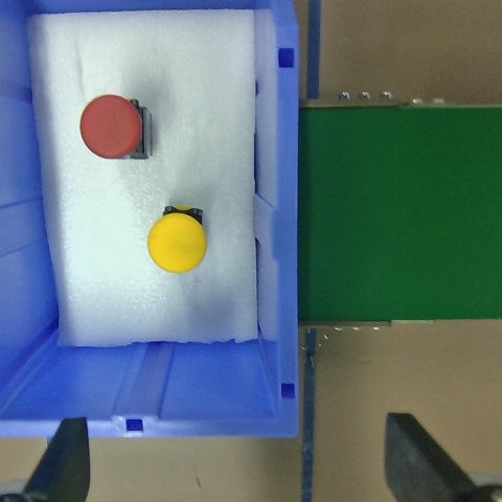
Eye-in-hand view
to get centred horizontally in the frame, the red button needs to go right.
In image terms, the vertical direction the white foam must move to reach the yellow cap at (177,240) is down.
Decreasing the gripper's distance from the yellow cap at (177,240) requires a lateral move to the left.
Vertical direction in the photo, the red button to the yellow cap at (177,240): down.
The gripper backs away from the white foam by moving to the right.
